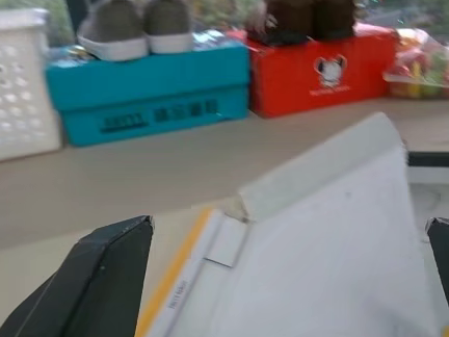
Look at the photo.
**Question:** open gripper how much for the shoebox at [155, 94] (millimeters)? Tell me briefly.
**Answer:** From the image, the width of the shoebox at [155, 94] is estimated at 82 mm.

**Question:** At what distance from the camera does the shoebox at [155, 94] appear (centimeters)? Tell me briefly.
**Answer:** Measured from the camera, the shoebox at [155, 94] is 42.2 cm away.

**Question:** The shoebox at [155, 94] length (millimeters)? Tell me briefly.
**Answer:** The object referred to as the shoebox at [155, 94] is roughly 201 mm long.

